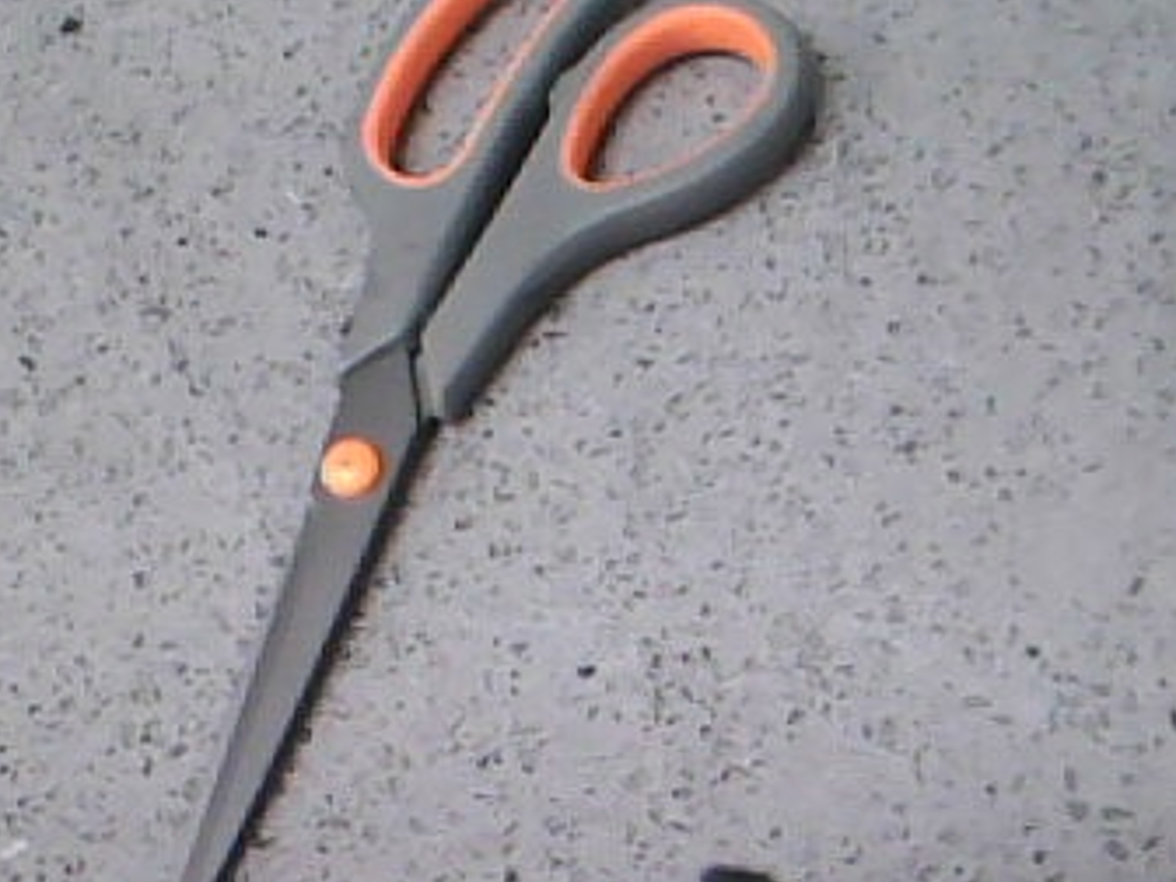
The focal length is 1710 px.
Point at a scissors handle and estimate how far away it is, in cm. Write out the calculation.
Location: (561, 218)
Opposite edges: (449, 291), (790, 28)
Size in the image = sqrt((790 - 449)**2 + (291 - 28)**2) = 431 px
Real size ~ 7.5 cm
Distance from the camera = focal length * real size / size in the image = 1710 * 7.5 / 431 = 29.8 cm
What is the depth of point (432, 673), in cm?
27.4
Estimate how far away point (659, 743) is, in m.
0.259
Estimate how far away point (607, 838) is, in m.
0.255
